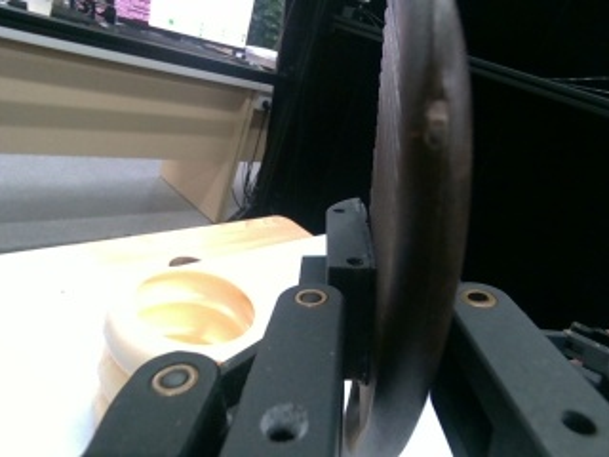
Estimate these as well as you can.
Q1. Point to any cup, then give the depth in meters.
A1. (181, 318), 0.296m

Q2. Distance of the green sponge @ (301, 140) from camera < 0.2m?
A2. No green sponge in view, so I can't say.

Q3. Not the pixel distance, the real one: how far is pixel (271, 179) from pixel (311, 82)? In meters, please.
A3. approximately 0.384m

